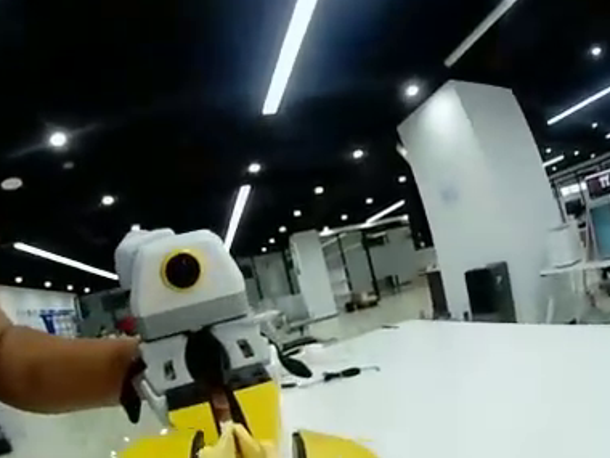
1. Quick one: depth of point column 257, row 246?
5.92 meters
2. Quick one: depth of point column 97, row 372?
0.26 meters
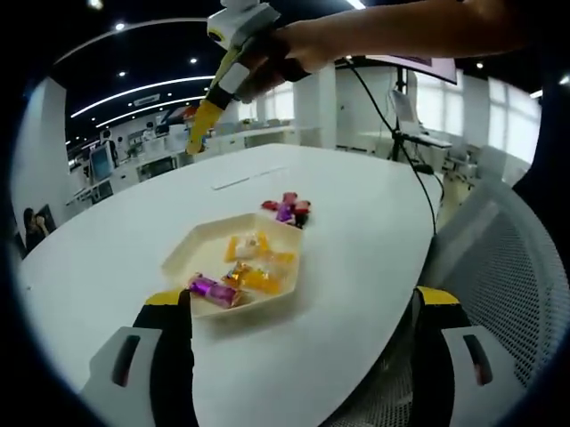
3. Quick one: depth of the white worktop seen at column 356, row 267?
0.26 meters
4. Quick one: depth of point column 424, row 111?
3.16 meters
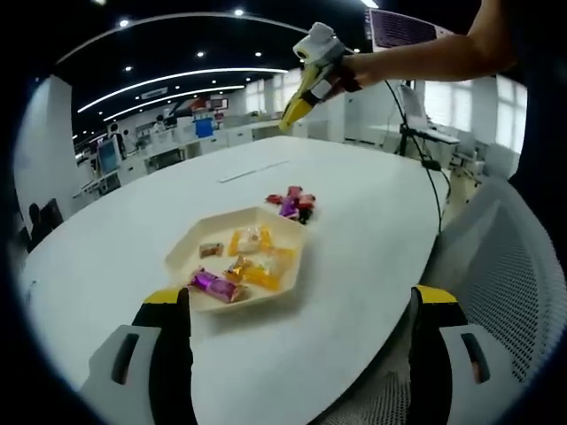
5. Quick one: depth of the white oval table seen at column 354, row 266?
0.25 meters
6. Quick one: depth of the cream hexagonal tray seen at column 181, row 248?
0.26 meters
